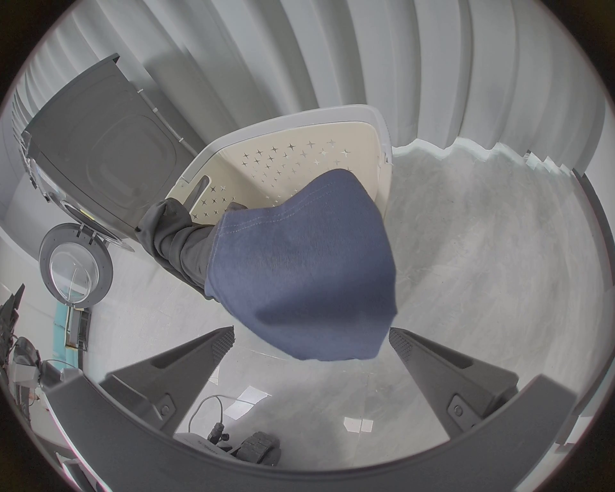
> How far into the scene is the spot at (213, 188), counting from the camera? (Unit: meters)
0.350 m
> What is the depth separation between the spot at (264, 215) and the spot at (395, 173), the farther of the two? (Unit: meters)
0.444 m
> Let me know the depth of the spot at (218, 150). (Unit: meters)
0.327 m
> Which is closer: the spot at (442, 308), the spot at (452, 239)?
the spot at (442, 308)
> What's the z-distance of the spot at (269, 363) from the camera? (Unit: meters)
0.397 m
> How far apart, point to point, are the spot at (269, 363) and the spot at (218, 150)? (Unit: meters)
0.563 m
